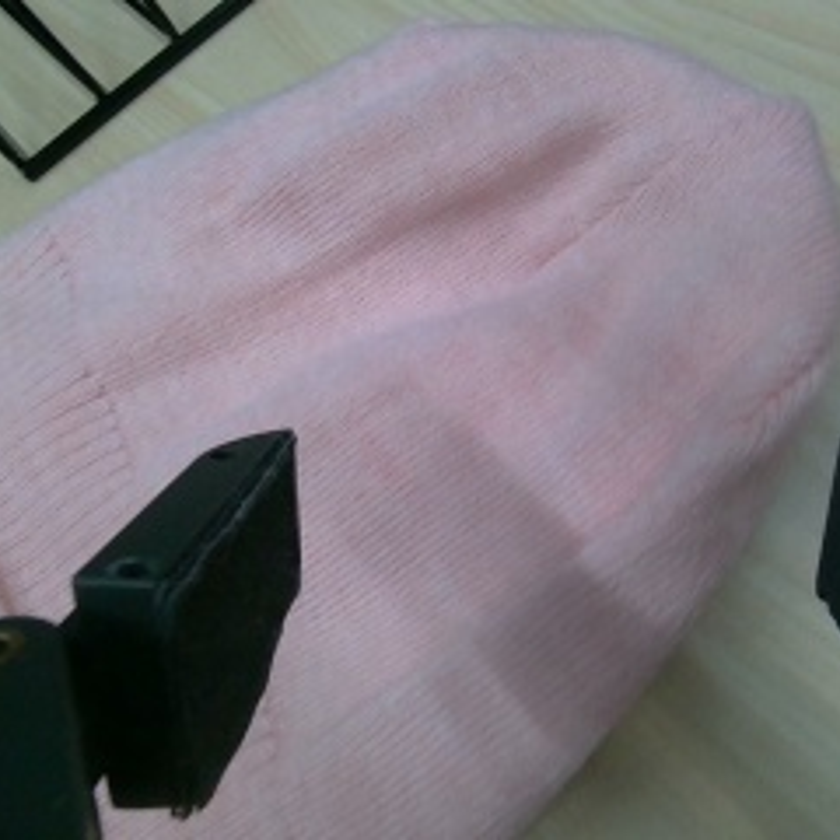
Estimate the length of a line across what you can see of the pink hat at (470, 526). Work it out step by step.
Real span ≈ 15.9 cm
Endpoints: (266, 105), (584, 761)
Apparent span = √((584 − 266)² + (761 − 105)²) = 729 px
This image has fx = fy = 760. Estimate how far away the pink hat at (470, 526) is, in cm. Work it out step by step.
Distance = focal length × real span / apparent span = 760 × 15.9 / 729 = 16.6 cm
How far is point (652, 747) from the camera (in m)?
0.153
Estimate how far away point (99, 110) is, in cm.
23.6
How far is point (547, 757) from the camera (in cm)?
13.9
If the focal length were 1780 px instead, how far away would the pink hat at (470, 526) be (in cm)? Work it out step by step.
Distance = focal length × real span / apparent span = 1780 × 15.9 / 729 = 38.8 cm
